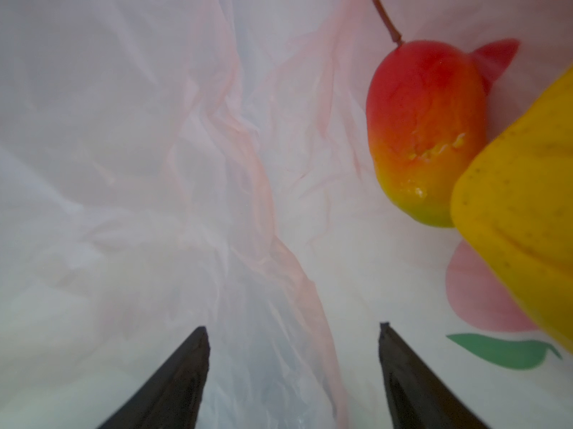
Question: Which would a lidar pulse from the camera bounce back from later: the yellow lemon or the red-orange fruit at column 425, row 130?
Answer: The red-orange fruit

Question: Want the red-orange fruit at column 425, row 130 farther from the image centre? Push it from which side, left or right?
Answer: Left

Question: Someone sees this photo directly on a screen. Which half, left or right, should they look at to find the yellow lemon?
Answer: Right

Question: Reading the photo as a north-up map, which of the yellow lemon or the red-orange fruit at column 425, row 130 would you reach first when walking in from its northern edge?
Answer: The red-orange fruit

Question: If the items were listed from top to bottom as they appear in the image, would the red-orange fruit at column 425, row 130 come before the yellow lemon?
Answer: Yes

